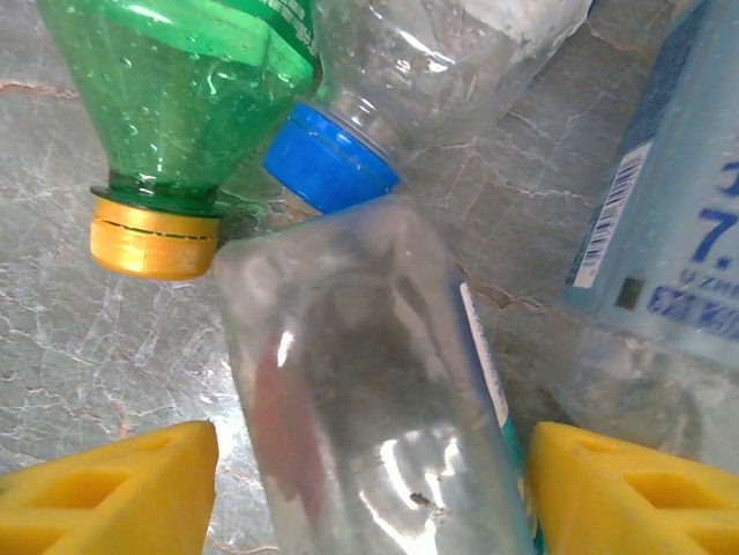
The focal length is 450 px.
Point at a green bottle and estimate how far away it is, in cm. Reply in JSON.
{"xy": [185, 82], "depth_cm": 9.4}
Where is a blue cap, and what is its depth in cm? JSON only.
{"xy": [330, 162], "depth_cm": 10.1}
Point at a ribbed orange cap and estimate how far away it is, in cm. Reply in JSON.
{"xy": [154, 237], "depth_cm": 11.0}
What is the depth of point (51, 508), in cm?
6.0
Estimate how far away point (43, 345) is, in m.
0.145
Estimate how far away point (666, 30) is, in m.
0.127
